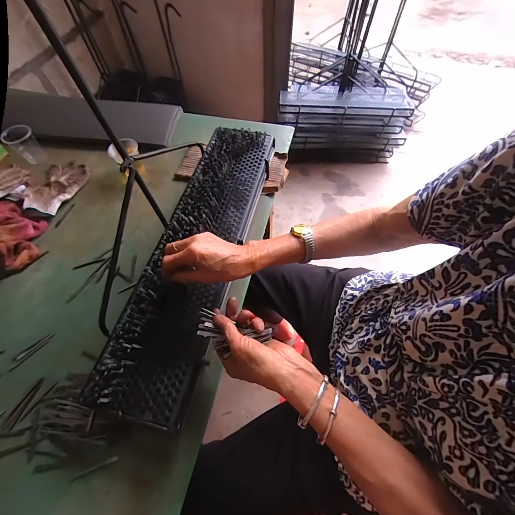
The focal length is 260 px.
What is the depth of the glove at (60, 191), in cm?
62.6
